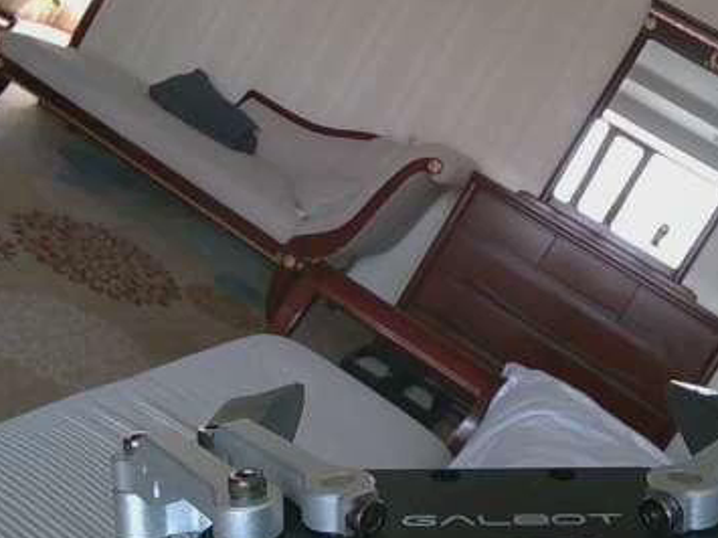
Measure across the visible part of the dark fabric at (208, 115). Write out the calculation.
True size ≈ 45.2 cm
Opposite edges: (170, 77), (246, 153)
Apparent size = √((246 - 170)² + (153 - 77)²) = 107 px
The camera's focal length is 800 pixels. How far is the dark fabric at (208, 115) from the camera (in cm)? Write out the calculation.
Distance = focal length · true size / apparent size = 800 · 45.2 / 107 = 337.9 cm
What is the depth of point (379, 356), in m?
3.080
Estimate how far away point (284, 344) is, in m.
1.505
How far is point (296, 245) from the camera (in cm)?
290.3
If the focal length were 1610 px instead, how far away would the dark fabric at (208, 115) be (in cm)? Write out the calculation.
Distance = focal length · true size / apparent size = 1610 · 45.2 / 107 = 680.1 cm
